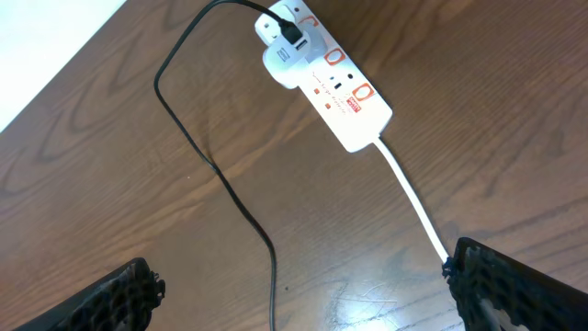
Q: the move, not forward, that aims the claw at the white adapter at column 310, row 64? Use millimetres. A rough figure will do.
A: 20 to the right, then 35 up
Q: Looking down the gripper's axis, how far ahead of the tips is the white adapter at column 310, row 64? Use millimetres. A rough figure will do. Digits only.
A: 270
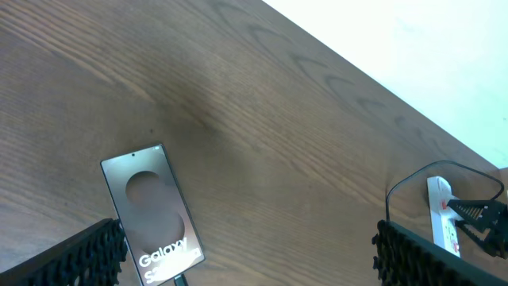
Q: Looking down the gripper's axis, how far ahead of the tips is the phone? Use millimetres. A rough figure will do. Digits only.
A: 179
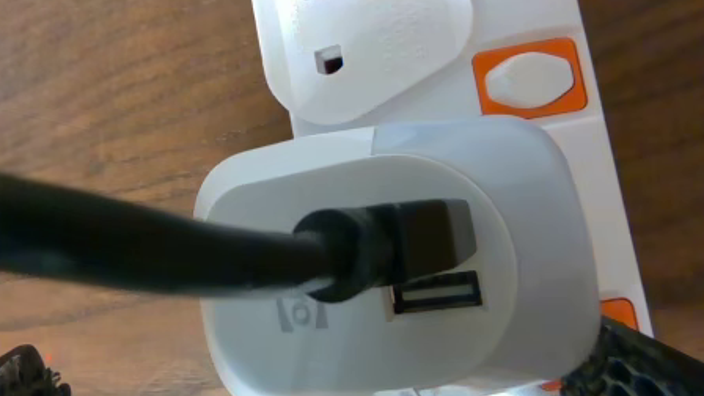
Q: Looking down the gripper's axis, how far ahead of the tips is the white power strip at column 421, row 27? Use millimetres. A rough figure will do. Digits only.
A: 39
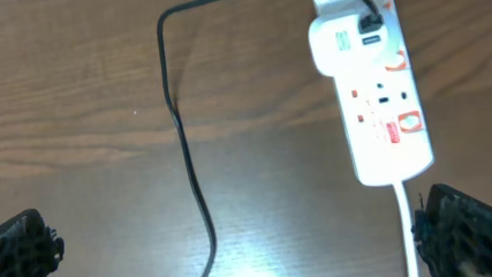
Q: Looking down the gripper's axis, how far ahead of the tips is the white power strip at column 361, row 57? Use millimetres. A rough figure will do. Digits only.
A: 209
